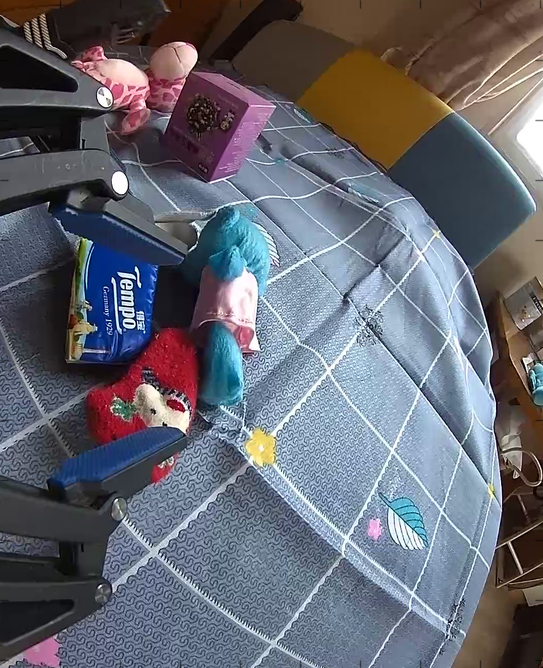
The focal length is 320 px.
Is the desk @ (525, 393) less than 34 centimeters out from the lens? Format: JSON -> {"estimate": false}
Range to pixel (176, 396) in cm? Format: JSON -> {"estimate_cm": 16.8}
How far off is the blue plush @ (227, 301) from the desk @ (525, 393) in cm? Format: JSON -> {"estimate_cm": 76.9}
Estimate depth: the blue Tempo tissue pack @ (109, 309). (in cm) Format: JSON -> {"estimate_cm": 16.4}
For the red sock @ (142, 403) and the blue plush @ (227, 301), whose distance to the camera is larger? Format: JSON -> {"estimate": "blue plush"}
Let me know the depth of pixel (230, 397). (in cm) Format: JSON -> {"estimate_cm": 19.0}
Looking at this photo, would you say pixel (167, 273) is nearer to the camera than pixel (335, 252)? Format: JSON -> {"estimate": true}
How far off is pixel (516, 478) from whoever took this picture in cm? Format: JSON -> {"estimate_cm": 67.2}
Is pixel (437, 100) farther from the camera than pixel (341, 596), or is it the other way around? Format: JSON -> {"estimate": "pixel (437, 100)"}
